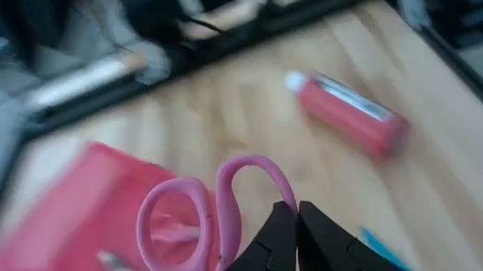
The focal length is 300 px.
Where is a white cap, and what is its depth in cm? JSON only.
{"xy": [296, 80], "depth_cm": 39.6}
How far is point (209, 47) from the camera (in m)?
0.543
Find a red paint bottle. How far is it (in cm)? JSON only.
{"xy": [378, 127], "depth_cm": 30.5}
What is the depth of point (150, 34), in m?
0.466
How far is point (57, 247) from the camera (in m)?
0.408
